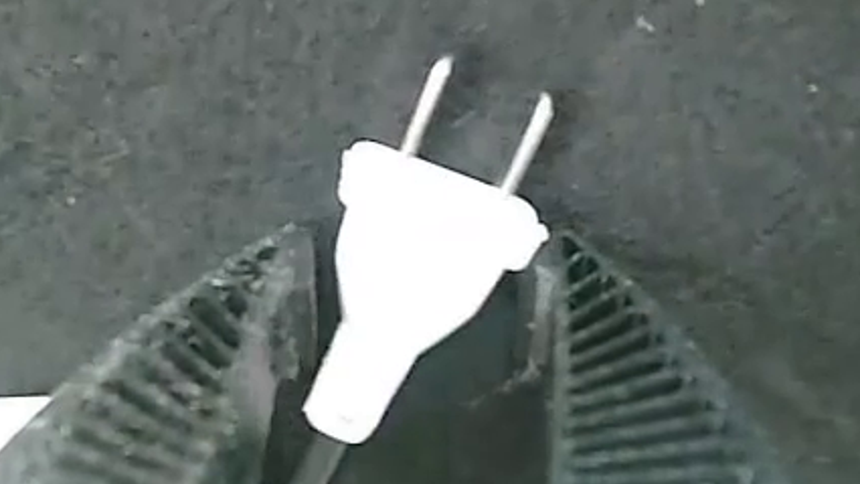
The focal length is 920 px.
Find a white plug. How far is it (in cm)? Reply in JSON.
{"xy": [430, 237], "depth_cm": 11.3}
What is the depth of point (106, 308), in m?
0.119
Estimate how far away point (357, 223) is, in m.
0.113
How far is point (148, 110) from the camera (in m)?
0.111
